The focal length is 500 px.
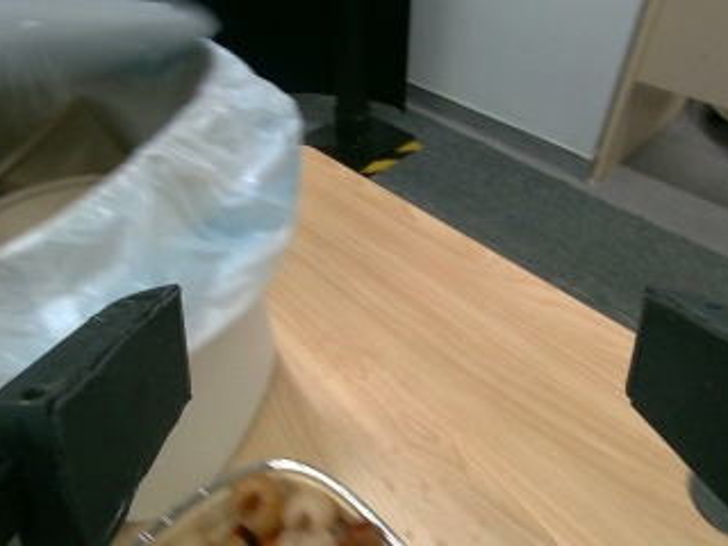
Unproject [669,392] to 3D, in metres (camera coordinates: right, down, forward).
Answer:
(0.052, 0.020, 0.083)

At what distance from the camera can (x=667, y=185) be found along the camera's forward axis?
1493mm

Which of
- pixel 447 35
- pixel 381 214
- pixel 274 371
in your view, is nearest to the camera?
pixel 274 371

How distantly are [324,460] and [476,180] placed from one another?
1338mm

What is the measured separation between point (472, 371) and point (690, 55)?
1.204 meters

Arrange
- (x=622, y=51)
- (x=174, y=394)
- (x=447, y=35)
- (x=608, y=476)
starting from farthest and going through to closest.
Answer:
1. (x=447, y=35)
2. (x=622, y=51)
3. (x=608, y=476)
4. (x=174, y=394)

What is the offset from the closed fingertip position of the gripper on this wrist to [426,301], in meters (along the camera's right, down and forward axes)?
(0.047, 0.017, 0.331)

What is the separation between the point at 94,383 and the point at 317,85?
1.716 metres

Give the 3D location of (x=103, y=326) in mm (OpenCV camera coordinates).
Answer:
(-40, 8, 76)

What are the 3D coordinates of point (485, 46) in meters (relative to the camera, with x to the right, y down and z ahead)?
(0.381, -0.709, 1.540)

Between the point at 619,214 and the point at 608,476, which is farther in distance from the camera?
the point at 619,214

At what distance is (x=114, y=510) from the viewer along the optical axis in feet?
0.224

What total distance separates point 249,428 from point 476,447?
0.166 metres

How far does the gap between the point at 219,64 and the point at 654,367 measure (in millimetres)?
229

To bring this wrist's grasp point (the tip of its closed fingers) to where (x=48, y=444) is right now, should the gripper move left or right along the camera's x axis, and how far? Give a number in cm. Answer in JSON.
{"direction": "left", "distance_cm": 4.6}

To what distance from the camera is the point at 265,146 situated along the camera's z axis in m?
0.238

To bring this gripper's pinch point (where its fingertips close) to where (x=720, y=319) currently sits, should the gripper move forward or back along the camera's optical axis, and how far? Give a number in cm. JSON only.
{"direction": "back", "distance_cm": 3.7}

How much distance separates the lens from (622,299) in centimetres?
120.5

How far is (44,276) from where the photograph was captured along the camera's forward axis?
6.40 inches

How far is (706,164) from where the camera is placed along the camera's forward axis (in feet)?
5.095

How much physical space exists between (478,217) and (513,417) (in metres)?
1.132

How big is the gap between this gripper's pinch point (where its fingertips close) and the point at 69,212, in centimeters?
12.3

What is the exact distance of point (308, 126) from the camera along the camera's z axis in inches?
70.67

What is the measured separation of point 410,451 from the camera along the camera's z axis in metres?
0.348

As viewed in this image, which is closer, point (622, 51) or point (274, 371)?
point (274, 371)

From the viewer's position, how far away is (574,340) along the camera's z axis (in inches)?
16.01

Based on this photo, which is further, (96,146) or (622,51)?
(622,51)
